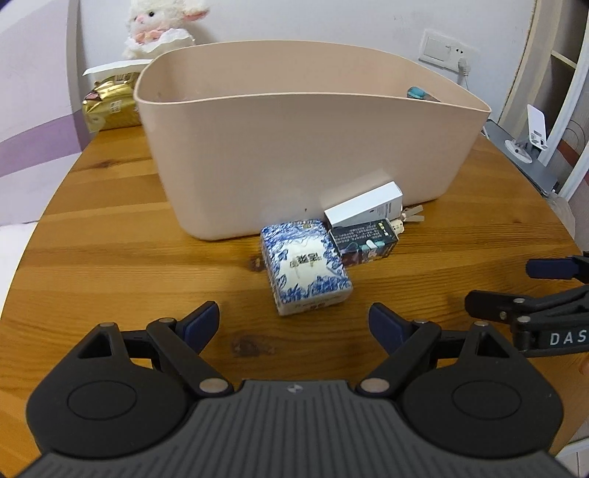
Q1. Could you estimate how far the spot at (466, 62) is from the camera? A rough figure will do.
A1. I'd estimate 51 centimetres.

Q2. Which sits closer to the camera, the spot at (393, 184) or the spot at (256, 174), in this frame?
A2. The spot at (256, 174), by the look of it.

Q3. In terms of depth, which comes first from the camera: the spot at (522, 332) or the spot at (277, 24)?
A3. Closer: the spot at (522, 332)

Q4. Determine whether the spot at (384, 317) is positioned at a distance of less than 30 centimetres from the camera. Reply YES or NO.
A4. YES

